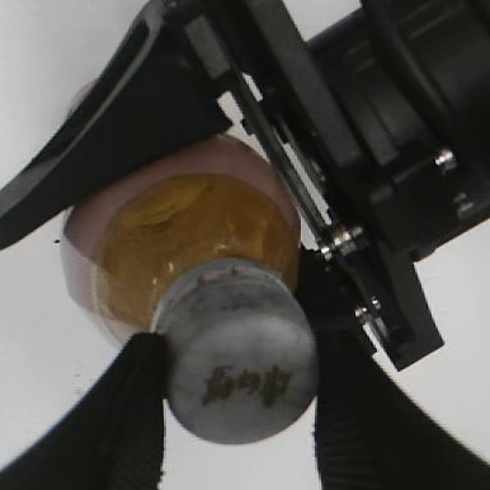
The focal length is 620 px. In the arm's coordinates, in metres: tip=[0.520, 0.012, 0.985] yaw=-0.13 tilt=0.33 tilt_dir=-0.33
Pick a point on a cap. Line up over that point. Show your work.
Cap: pixel (236, 363)
Spot straight below the gripper: (243, 381)
Gap right in the picture ≈ -0.005 m
Gap up in the picture ≈ 0.012 m
Picture right, in the arm's axes = (cos(yaw), sin(yaw)) = (cos(-0.13), sin(-0.13)) = (0.992, -0.130)
Picture up, in the arm's axes = (-sin(yaw), cos(yaw)) = (0.130, 0.992)
Move = gap right × picture right + gap up × picture up = -0.005 × (0.992, -0.130) + 0.012 × (0.130, 0.992) = (-0.003, 0.013) m
Goal = tip + move = (0.520, 0.012) + (-0.003, 0.013) = (0.517, 0.025) m
Distance to move = √((-0.003)² + 0.013²) = 0.013 m
Lined up before the move (within 0.02 m)? 0.013 < 0.02, so yes
